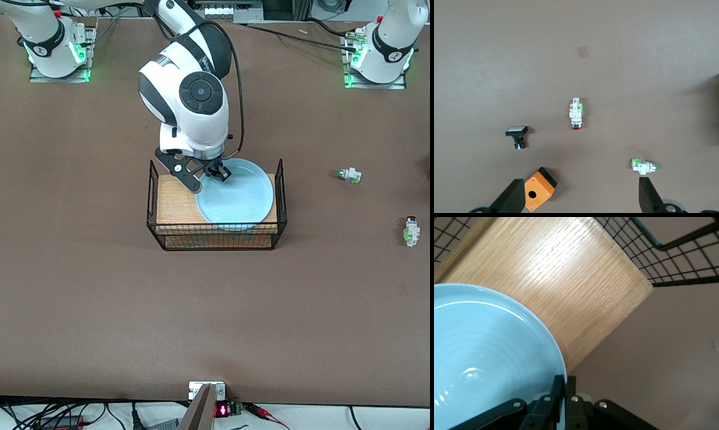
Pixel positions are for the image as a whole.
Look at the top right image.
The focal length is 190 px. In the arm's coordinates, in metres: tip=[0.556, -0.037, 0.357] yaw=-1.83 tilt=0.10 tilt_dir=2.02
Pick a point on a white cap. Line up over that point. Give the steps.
White cap: at (517, 136)
Going straight down, the gripper lands at: (602, 111)
Offset right in the image ≈ -0.225 m
Offset up in the image ≈ -0.059 m
Image right, in the arm's axes = (cos(yaw), sin(yaw)) = (cos(-1.83), sin(-1.83)) = (-0.256, -0.967)
Image up, in the arm's axes = (-sin(yaw), cos(yaw)) = (0.967, -0.256)
Move = offset right × image right + offset up × image up = -0.225 × (-0.256, -0.967) + (-0.059) × (0.967, -0.256) = (0.001, 0.233) m
New position = tip + move = (0.556, -0.037) + (0.001, 0.233) = (0.557, 0.196) m
Length of the move = √(0.001² + 0.233²) = 0.233 m
Already lined up (within 0.02 m)? 0.233 ≥ 0.02, so no
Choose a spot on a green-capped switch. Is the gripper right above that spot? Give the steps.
Green-capped switch: at (643, 166)
Going straight down, the gripper lands at: (602, 111)
Offset right in the image ≈ 0.110 m
Offset up in the image ≈ -0.139 m
Image right, in the arm's axes = (cos(yaw), sin(yaw)) = (cos(-1.83), sin(-1.83)) = (-0.256, -0.967)
Image up, in the arm's axes = (-sin(yaw), cos(yaw)) = (0.967, -0.256)
Move = offset right × image right + offset up × image up = 0.110 × (-0.256, -0.967) + (-0.139) × (0.967, -0.256) = (-0.163, -0.071) m
New position = tip + move = (0.556, -0.037) + (-0.163, -0.071) = (0.393, -0.108) m
Length of the move = √((-0.163)² + (-0.071)²) = 0.178 m
Lined up (within 0.02 m)? 0.178 ≥ 0.02, so no
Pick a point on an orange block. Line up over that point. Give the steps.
Orange block: at (538, 189)
Going straight down, the gripper lands at: (602, 111)
Offset right in the image ≈ -0.163 m
Offset up in the image ≈ -0.193 m
Image right, in the arm's axes = (cos(yaw), sin(yaw)) = (cos(-1.83), sin(-1.83)) = (-0.256, -0.967)
Image up, in the arm's axes = (-sin(yaw), cos(yaw)) = (0.967, -0.256)
Move = offset right × image right + offset up × image up = -0.163 × (-0.256, -0.967) + (-0.193) × (0.967, -0.256) = (-0.145, 0.207) m
New position = tip + move = (0.556, -0.037) + (-0.145, 0.207) = (0.411, 0.170) m
Length of the move = √((-0.145)² + 0.207²) = 0.253 m
Already lined up (within 0.02 m)? 0.253 ≥ 0.02, so no
